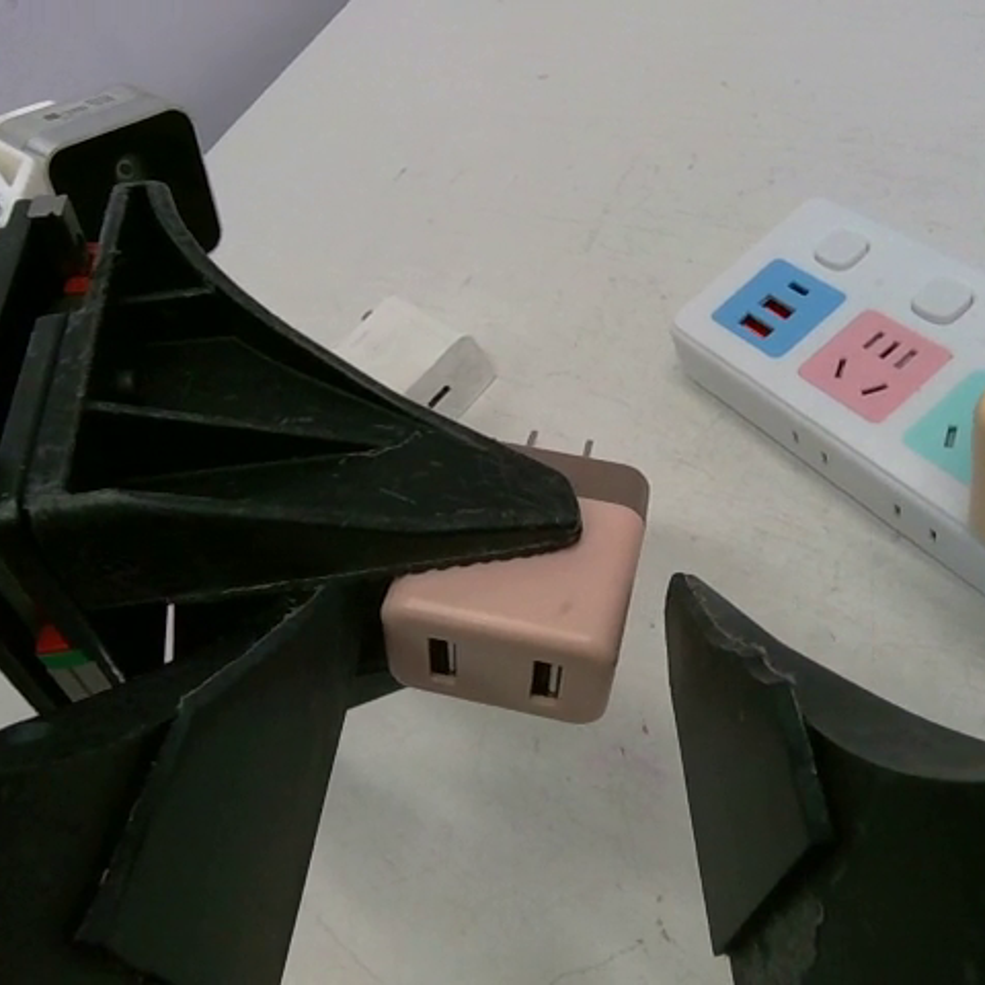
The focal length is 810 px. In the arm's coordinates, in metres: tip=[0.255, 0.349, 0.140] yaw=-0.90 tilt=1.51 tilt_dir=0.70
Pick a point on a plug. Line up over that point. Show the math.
Plug: at (518, 635)
Going straight down, the gripper lands at: (510, 593)
Offset right in the image ≈ 0.008 m
Offset up in the image ≈ -0.015 m
Image right, in the arm's axes = (cos(yaw), sin(yaw)) = (cos(-0.90), sin(-0.90)) = (0.622, -0.783)
Image up, in the arm's axes = (-sin(yaw), cos(yaw)) = (0.783, 0.622)
Move = offset right × image right + offset up × image up = 0.008 × (0.622, -0.783) + (-0.015) × (0.783, 0.622) = (-0.007, -0.016) m
Target = tip + move = (0.255, 0.349) + (-0.007, -0.016) = (0.248, 0.333) m
Length of the move = √((-0.007)² + (-0.016)²) = 0.017 m
Lined up before the move (within 0.02 m)? 0.017 < 0.02, so yes
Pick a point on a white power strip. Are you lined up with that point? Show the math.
White power strip: at (856, 343)
Going straight down, the gripper lands at: (510, 593)
Offset right in the image ≈ 0.080 m
Offset up in the image ≈ 0.120 m
Image right, in the arm's axes = (cos(yaw), sin(yaw)) = (cos(-0.90), sin(-0.90)) = (0.622, -0.783)
Image up, in the arm's axes = (-sin(yaw), cos(yaw)) = (0.783, 0.622)
Move = offset right × image right + offset up × image up = 0.080 × (0.622, -0.783) + 0.120 × (0.783, 0.622) = (0.144, 0.012) m
Target = tip + move = (0.255, 0.349) + (0.144, 0.012) = (0.399, 0.361) m
Length of the move = √(0.144² + 0.012²) = 0.144 m
Lined up (within 0.02 m)? 0.144 ≥ 0.02, so no
